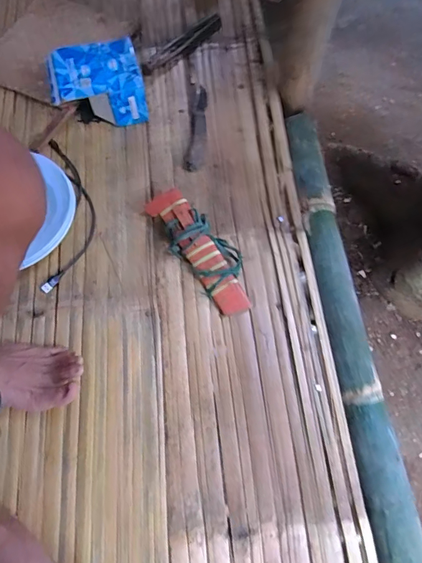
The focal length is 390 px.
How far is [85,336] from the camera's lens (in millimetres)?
582

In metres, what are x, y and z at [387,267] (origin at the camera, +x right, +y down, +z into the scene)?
(0.623, -0.049, 1.379)

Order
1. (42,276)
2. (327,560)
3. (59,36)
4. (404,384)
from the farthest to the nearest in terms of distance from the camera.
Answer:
(404,384) > (59,36) > (42,276) > (327,560)

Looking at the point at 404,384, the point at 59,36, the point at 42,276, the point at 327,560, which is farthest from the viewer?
the point at 404,384

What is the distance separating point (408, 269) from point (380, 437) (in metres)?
0.846

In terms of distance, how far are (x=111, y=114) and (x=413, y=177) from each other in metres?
1.019

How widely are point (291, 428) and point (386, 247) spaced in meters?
1.123

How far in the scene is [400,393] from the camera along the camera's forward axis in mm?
1303

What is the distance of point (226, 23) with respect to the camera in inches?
33.39

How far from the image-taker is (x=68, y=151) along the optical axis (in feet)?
2.362

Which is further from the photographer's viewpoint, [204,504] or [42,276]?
[42,276]

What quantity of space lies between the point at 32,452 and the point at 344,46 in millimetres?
1946

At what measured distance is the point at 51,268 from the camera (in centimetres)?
63.0

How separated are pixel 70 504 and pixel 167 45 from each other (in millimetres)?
859

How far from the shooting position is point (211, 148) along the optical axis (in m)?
0.726

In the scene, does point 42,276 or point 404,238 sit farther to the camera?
point 404,238

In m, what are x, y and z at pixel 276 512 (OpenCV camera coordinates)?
(0.085, 0.300, 0.508)

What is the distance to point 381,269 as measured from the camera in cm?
139.4

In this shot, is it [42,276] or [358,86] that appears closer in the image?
[42,276]

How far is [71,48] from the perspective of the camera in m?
0.693

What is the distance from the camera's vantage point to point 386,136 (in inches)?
63.93

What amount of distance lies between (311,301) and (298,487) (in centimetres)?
26.9

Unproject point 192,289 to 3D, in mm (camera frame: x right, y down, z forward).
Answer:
(-30, 12, 618)
